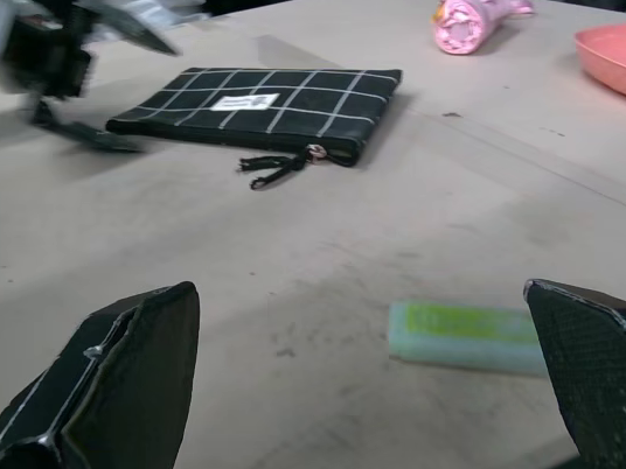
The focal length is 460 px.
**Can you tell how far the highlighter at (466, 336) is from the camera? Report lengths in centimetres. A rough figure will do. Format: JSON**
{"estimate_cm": 18}

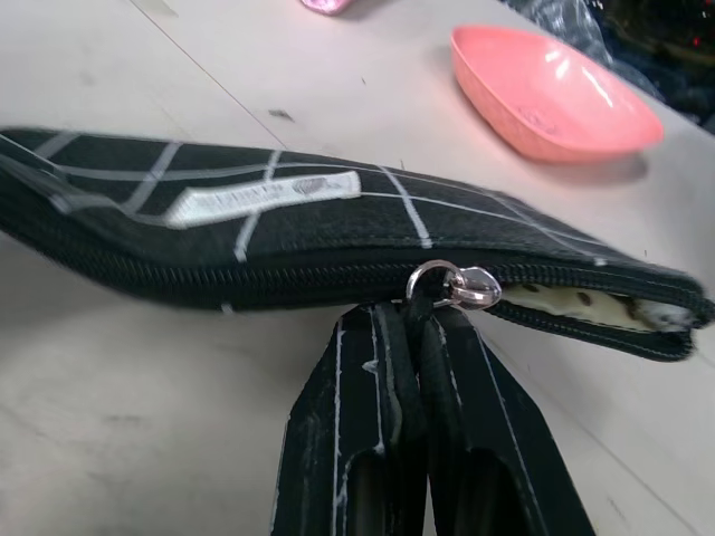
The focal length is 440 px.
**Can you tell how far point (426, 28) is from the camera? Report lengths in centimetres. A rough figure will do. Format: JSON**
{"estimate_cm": 37}

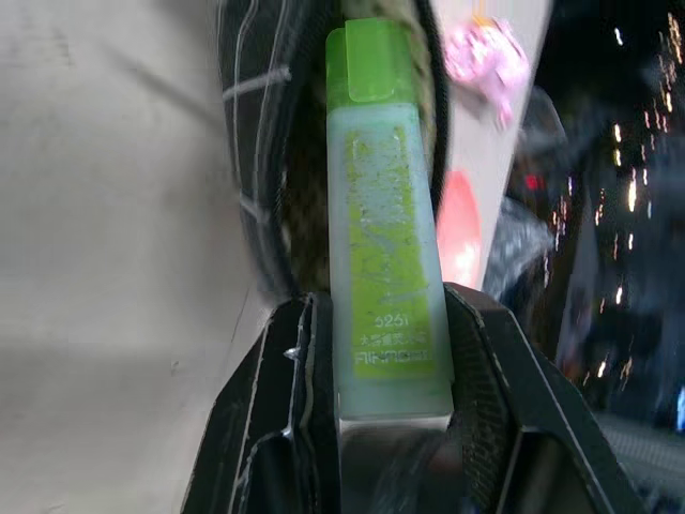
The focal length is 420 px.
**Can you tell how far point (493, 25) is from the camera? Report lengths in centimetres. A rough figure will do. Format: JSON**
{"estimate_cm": 37}

